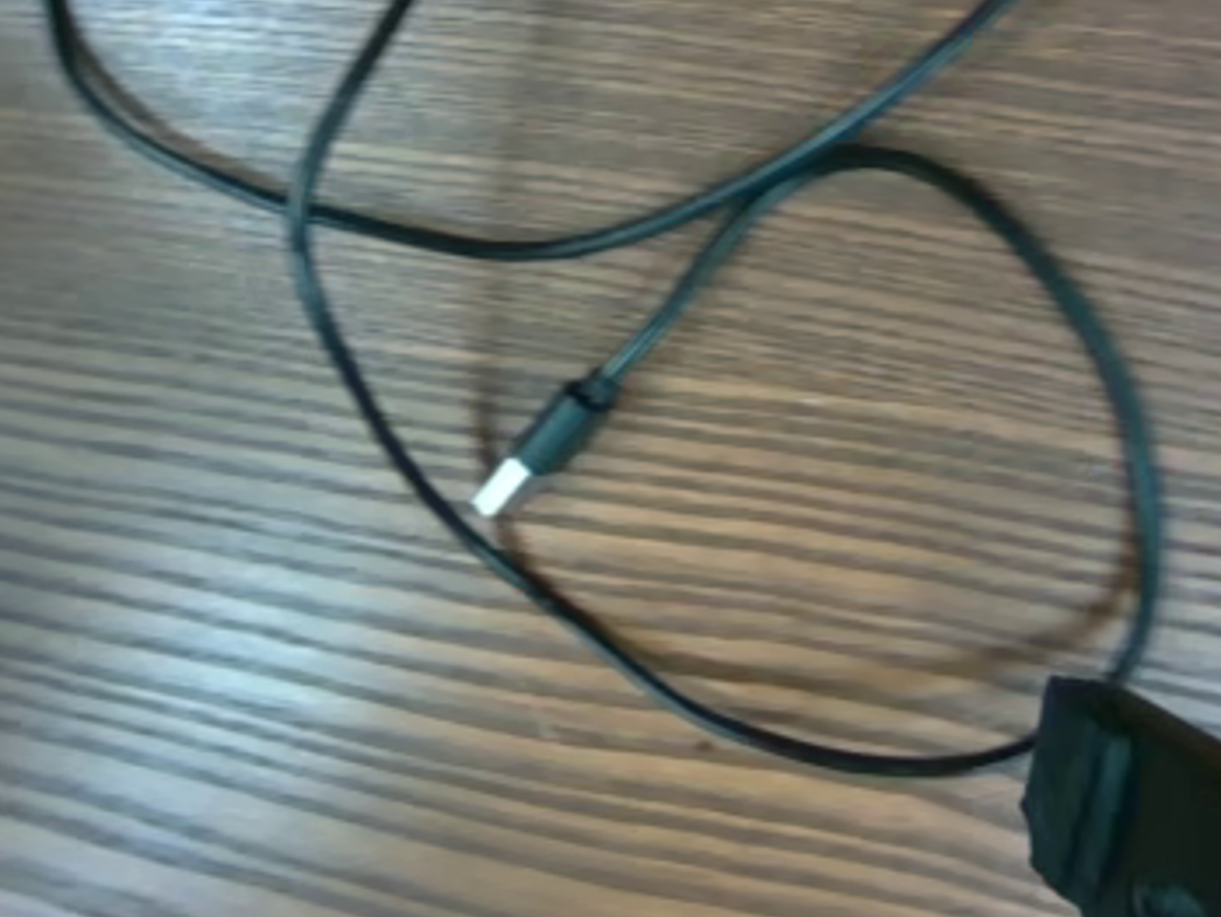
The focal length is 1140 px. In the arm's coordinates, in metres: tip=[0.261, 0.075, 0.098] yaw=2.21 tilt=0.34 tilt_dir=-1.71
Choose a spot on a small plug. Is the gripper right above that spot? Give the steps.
Small plug: at (568, 425)
Spot straight below the gripper: (669, 405)
Error right in the image ≈ -0.016 m
Error up in the image ≈ -0.002 m
Image right, in the arm's axes = (cos(yaw), sin(yaw)) = (cos(2.21), sin(2.21)) = (-0.597, 0.803)
Image up, in the arm's axes = (-sin(yaw), cos(yaw)) = (-0.803, -0.597)
Move = error right · image right + error up · image up = -0.016 · (-0.597, 0.803) + (-0.002) · (-0.803, -0.597) = (0.011, -0.012) m
Target = tip + move = (0.261, 0.075) + (0.011, -0.012) = (0.272, 0.063) m
Distance to move = √(0.011² + (-0.012)²) = 0.016 m
Lined up (within 0.02 m)? 0.016 < 0.02, so yes
